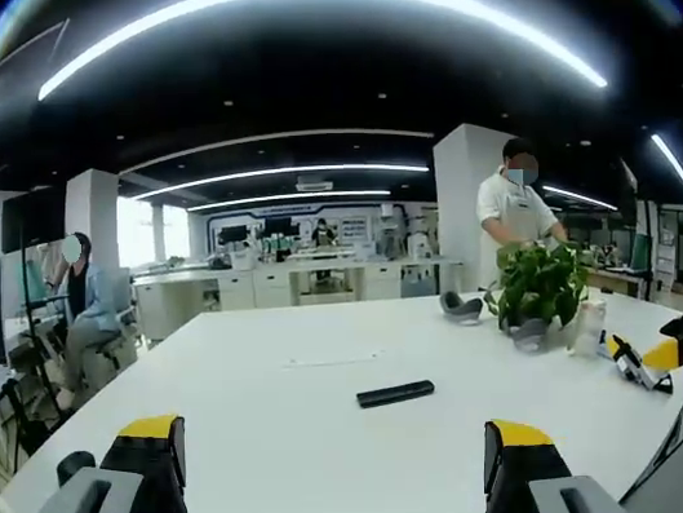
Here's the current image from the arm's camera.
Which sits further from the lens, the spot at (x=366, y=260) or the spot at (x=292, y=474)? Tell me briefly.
The spot at (x=366, y=260) is the farther one.
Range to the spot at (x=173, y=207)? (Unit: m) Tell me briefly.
I'd say 3.89 m.
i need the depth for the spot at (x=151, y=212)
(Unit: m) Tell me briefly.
Close to 3.48 m.
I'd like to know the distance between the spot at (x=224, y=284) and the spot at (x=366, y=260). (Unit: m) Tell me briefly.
I get 1.36 m.
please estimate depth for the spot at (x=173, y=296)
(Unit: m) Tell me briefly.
The camera is 2.33 m from the spot at (x=173, y=296).
